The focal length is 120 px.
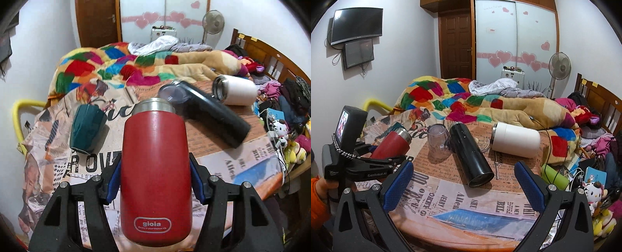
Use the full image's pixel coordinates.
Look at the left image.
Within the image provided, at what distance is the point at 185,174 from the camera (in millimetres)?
82

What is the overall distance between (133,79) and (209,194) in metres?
0.507

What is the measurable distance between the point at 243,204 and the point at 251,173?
0.218m

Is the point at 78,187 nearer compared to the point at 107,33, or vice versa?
the point at 78,187

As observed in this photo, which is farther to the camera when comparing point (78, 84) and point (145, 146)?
point (78, 84)

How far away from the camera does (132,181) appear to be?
76 mm

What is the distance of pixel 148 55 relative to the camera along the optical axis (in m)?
0.665

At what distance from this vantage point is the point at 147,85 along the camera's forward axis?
0.490 meters

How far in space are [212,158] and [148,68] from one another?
0.564m

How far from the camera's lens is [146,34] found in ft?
5.076

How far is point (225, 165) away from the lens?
20.3 cm

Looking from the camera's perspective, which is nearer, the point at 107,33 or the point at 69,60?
the point at 69,60

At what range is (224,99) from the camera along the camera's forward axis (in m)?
0.264

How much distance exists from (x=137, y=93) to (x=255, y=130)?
16.92 inches

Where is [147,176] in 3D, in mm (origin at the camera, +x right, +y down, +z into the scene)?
(-6, 34, 74)

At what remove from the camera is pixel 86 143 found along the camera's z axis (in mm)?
189

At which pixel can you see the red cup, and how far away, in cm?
(155, 174), 7.5 cm

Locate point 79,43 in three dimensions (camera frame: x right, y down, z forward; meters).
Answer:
(-1.658, -1.756, 1.735)
